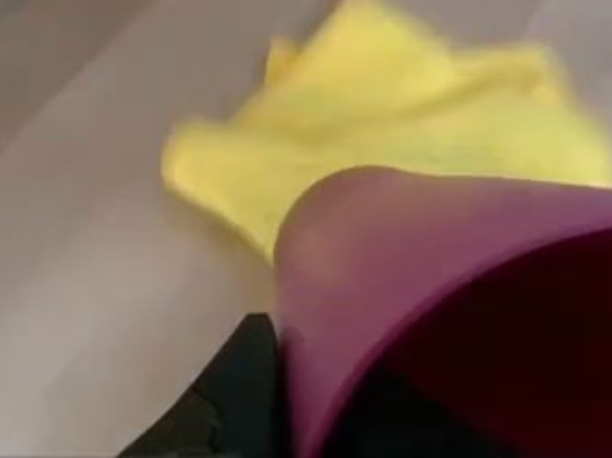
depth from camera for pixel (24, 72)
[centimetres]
24.8 centimetres

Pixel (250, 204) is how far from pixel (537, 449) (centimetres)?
13.6 centimetres

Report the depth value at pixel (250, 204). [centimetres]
23.3 centimetres

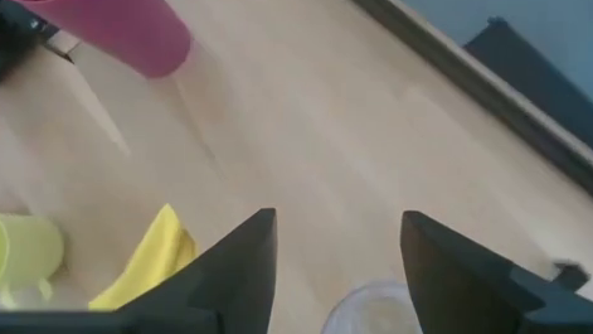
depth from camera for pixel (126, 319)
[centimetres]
3.5 centimetres

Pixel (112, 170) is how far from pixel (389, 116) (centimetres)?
37.5 centimetres

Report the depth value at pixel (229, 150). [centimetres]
33.9 centimetres

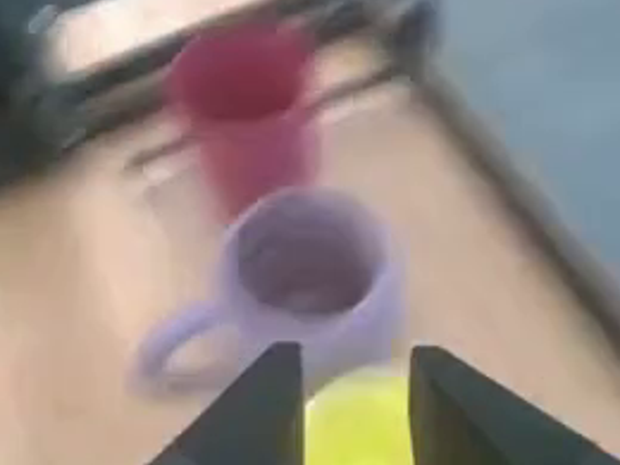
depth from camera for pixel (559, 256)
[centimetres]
46.7 centimetres

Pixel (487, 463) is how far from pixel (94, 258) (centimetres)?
47.2 centimetres

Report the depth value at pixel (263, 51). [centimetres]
41.2 centimetres

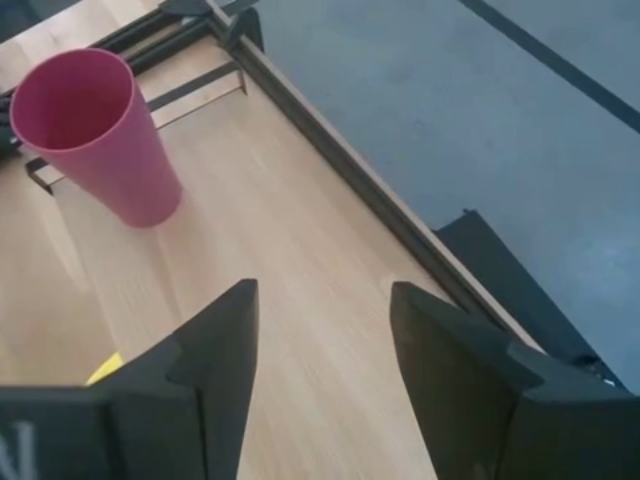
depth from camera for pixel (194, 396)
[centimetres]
6.1 centimetres

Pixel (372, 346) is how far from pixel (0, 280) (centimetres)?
45.6 centimetres

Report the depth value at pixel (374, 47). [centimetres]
176.9 centimetres

